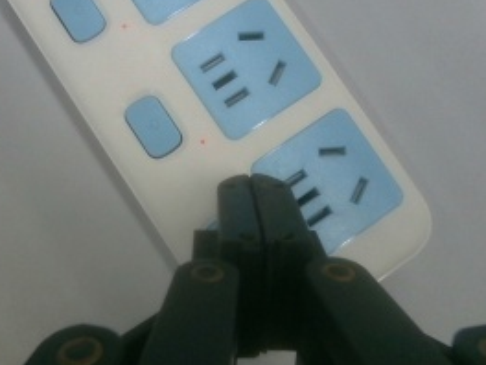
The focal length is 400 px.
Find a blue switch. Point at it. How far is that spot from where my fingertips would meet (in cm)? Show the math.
Where the fingertips would meet: pixel (246, 203), depth ≈ 11.2 cm
Blue switch: pixel (72, 4), depth ≈ 12.1 cm
Forward = object depth - fingertip depth = 12.1 - 11.2 = 0.9 cm
Right of the fingertips ≈ -5.2 cm
Down from the fingertips ≈ -6.0 cm
Total distance = sqrt(forward^2 + right^2 + down^2) = sqrt(0.9^2 + (-5.2)^2 + (-6.0)^2) = 8.0 cm
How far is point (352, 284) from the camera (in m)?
0.067
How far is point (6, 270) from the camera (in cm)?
14.1
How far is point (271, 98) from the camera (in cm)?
11.9
